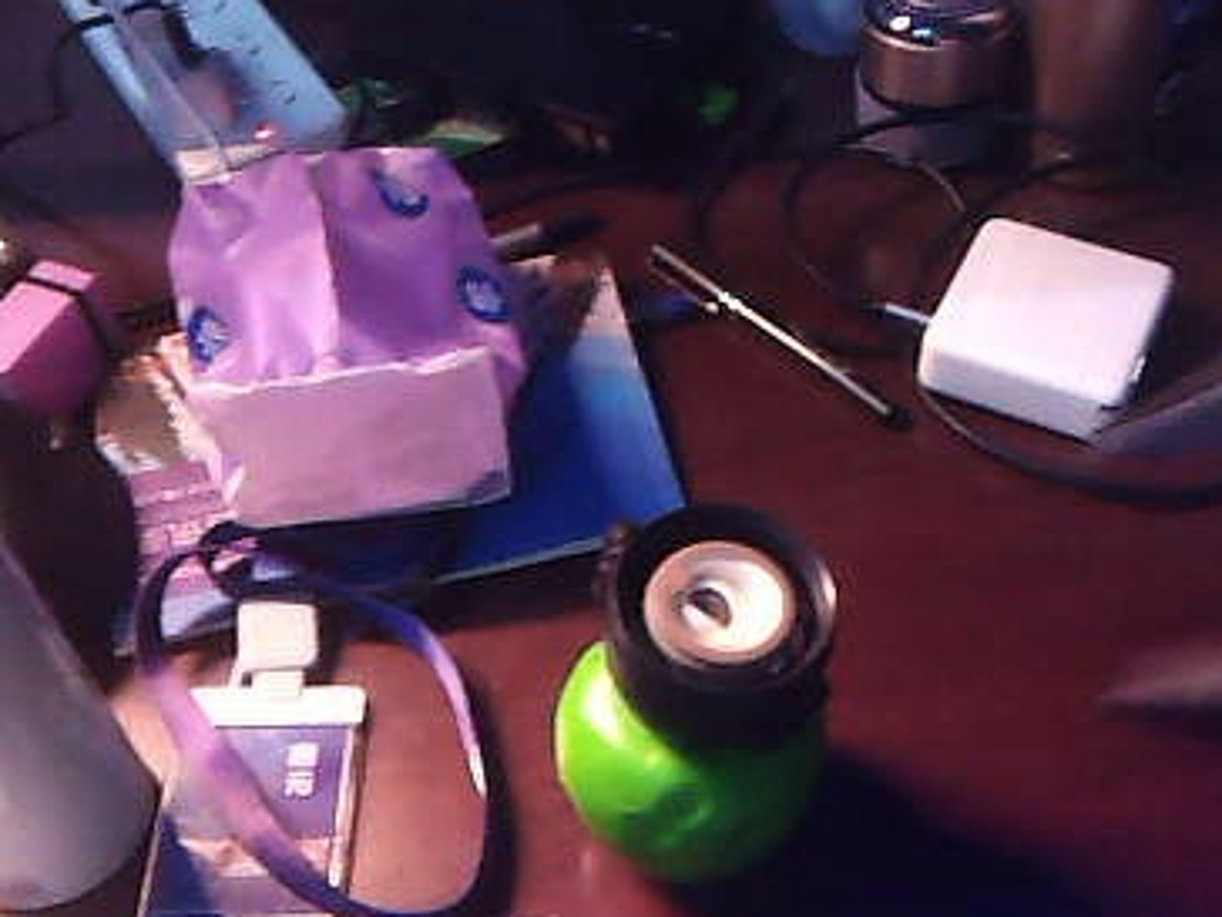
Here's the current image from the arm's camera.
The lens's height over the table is 43.4 cm.
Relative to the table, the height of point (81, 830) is 2.7 cm.
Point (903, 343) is 0.0 cm above the table.
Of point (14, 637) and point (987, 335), point (14, 637) is higher.
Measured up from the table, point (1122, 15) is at 8.3 cm.
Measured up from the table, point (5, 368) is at 3.7 cm.
